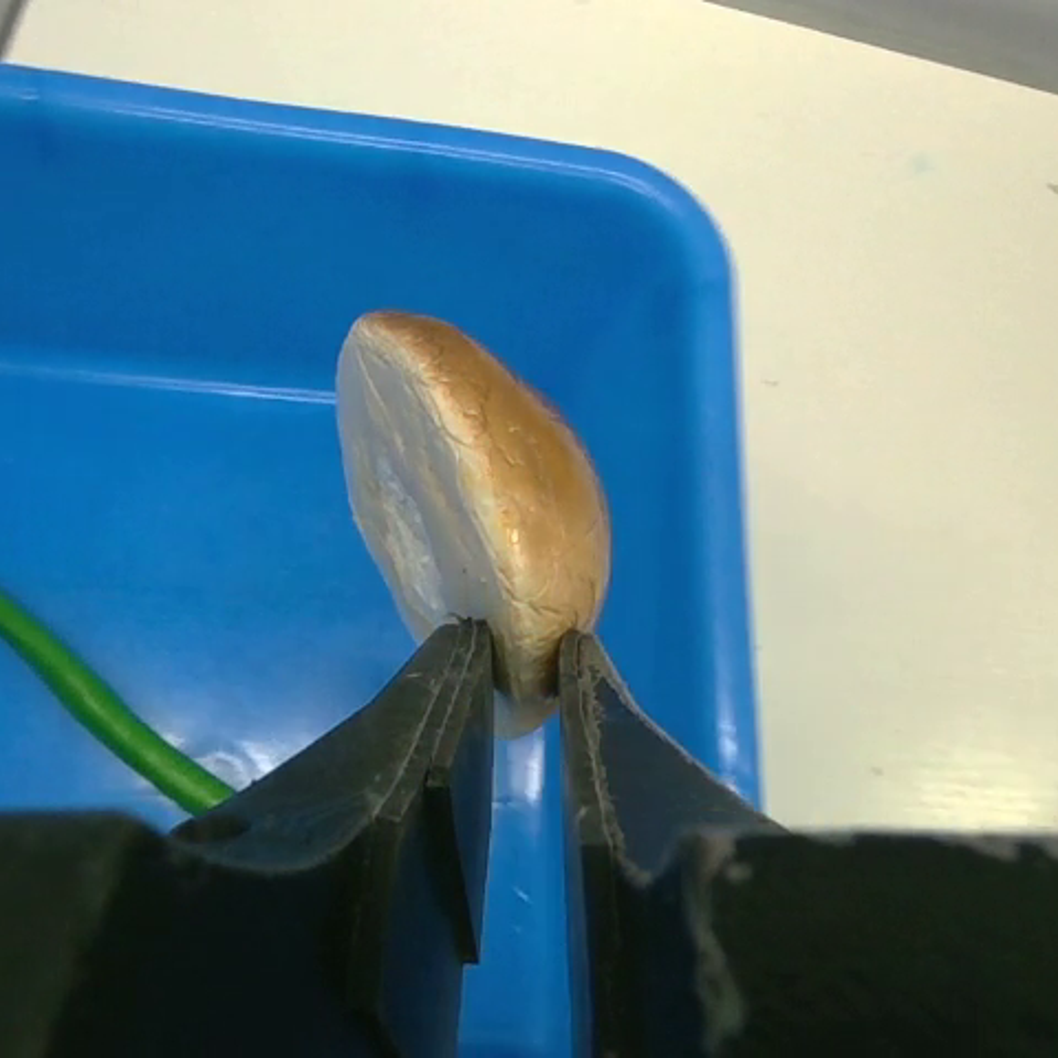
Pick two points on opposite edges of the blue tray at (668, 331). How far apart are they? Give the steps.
Actual span ≈ 21.2 cm
Edge pixels: (181, 95), (181, 743)
Span in the image = 743 - 95 = 648 px
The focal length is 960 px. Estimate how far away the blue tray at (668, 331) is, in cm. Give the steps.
Depth = focal length * actual span / span in the image = 960 * 21.2 / 648 = 31.4 cm
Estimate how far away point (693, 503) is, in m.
0.27
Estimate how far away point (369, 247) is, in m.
0.32
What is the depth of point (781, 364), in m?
0.45
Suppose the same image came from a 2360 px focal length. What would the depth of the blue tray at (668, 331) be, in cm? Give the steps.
Depth = focal length * actual span / span in the image = 2360 * 21.2 / 648 = 77.2 cm
